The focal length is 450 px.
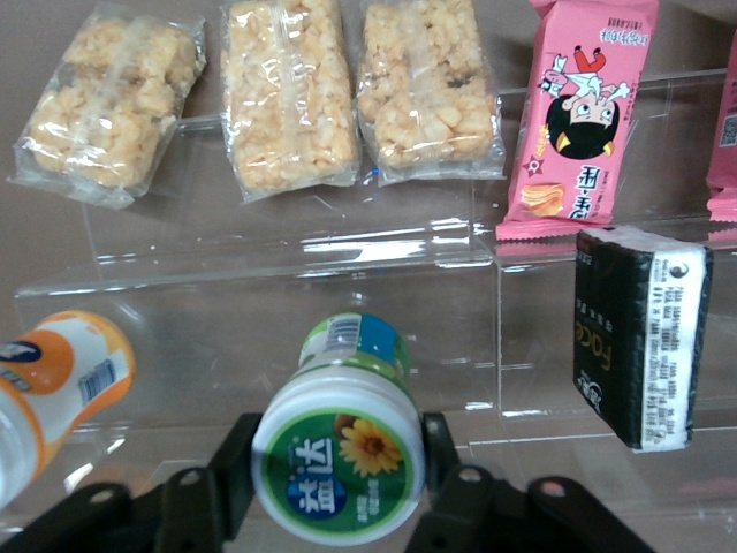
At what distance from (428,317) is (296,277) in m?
0.09

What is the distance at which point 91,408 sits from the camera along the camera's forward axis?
0.19 m

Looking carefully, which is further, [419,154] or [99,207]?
[99,207]

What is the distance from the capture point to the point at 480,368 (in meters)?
0.29

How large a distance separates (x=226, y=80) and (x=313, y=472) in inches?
8.35

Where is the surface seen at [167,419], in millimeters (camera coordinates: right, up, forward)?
(-143, -99, 305)

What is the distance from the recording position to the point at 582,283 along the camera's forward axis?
18.5 cm

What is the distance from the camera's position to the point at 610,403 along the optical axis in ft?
0.55

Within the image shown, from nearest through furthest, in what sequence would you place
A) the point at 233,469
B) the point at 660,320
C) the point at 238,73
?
the point at 233,469
the point at 660,320
the point at 238,73

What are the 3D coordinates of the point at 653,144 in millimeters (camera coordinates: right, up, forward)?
(170, 80, 266)

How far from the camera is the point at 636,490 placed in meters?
0.27

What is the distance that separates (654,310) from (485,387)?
0.16 m

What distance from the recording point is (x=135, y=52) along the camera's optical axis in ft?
0.78

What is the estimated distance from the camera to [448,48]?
231 mm

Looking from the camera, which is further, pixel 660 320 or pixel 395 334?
pixel 395 334

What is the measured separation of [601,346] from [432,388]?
0.14 metres

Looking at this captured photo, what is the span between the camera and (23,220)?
292mm

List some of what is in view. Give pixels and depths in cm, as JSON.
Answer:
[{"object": "pink snack packet", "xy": [582, 110], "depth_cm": 20.5}, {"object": "black box", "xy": [639, 334], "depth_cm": 15.1}, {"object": "green gum", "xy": [341, 445], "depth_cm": 12.9}]
